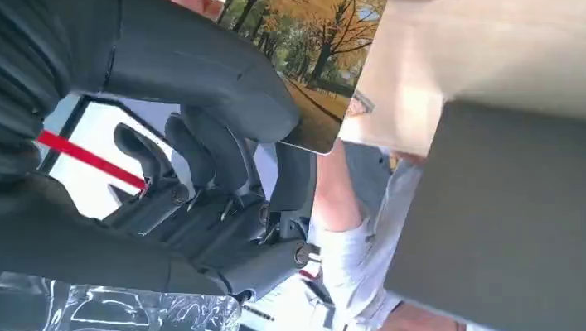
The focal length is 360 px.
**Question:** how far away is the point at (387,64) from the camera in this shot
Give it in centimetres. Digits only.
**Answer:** 41.9

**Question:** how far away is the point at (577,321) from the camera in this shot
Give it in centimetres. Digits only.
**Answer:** 25.8

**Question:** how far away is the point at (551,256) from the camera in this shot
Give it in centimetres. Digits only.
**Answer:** 29.1

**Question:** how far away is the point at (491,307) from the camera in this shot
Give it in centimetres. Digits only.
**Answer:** 26.9

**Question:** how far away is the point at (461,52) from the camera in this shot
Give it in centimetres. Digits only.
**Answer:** 36.0

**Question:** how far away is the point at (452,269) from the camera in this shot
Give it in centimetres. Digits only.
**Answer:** 29.1

